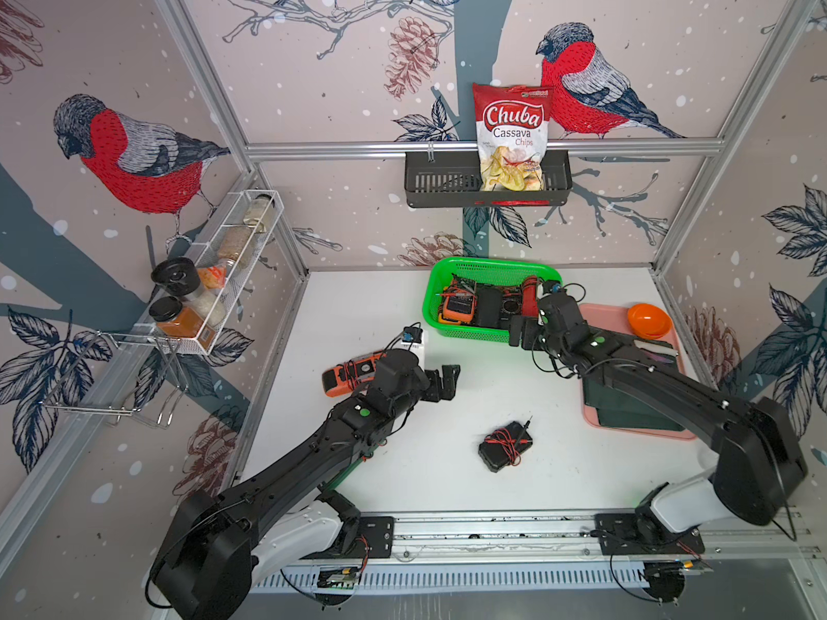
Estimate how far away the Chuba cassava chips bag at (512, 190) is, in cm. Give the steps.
Opposite edges: (481, 190), (544, 189)
Physical span ≈ 14.8 cm
Apparent span = √((544 - 481)² + (190 - 189)²) = 63 px
Focal length ≈ 380 px
Distance from the camera = focal length × physical span / apparent span = 380 × 14.8 / 63 = 89.3 cm
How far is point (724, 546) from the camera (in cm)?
73.7
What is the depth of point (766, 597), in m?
0.70
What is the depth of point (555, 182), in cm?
95.2
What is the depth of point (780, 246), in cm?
79.5
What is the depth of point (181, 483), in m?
0.76
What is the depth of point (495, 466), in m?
0.81
